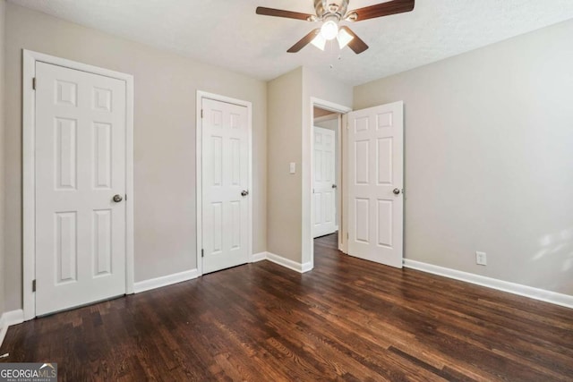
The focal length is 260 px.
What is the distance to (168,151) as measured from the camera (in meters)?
2.75

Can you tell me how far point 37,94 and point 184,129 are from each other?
1176 mm

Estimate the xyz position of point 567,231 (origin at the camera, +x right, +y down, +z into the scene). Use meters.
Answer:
(2.47, 0.35, 2.29)

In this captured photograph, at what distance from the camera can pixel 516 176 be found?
8.25 feet

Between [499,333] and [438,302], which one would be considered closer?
[499,333]

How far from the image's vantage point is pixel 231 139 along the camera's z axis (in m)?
3.26

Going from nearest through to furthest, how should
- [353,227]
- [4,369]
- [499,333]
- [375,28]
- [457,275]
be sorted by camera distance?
[4,369] < [499,333] < [375,28] < [457,275] < [353,227]

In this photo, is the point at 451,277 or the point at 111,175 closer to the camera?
the point at 111,175

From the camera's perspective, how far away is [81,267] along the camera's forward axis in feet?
7.48

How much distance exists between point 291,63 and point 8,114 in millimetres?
2560

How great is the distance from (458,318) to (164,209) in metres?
2.85

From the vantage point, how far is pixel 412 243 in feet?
10.7

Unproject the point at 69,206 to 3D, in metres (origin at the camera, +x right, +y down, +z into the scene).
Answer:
(-1.85, 0.13, 2.22)

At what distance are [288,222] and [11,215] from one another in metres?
2.52

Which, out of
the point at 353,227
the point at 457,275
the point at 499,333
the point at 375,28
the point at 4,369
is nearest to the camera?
the point at 4,369

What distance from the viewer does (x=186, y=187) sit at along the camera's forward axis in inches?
113

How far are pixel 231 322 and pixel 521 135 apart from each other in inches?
123

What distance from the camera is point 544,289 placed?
238 cm

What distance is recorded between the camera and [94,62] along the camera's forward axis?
2.32 metres

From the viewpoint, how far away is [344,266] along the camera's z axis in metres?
3.35

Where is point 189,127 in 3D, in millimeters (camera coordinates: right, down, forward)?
(-1080, -707, 2895)

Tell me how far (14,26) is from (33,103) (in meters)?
0.57

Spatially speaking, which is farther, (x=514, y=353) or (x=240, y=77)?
(x=240, y=77)
